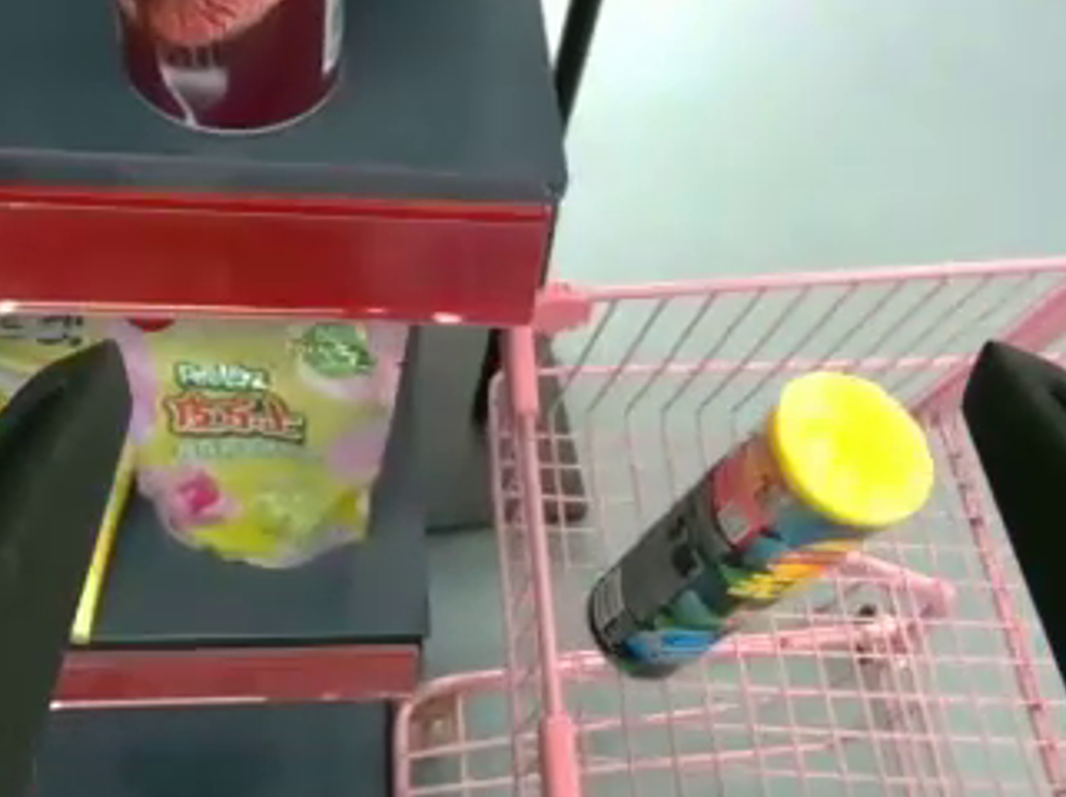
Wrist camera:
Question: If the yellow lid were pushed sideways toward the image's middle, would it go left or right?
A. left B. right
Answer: A

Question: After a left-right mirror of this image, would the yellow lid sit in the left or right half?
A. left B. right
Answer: A

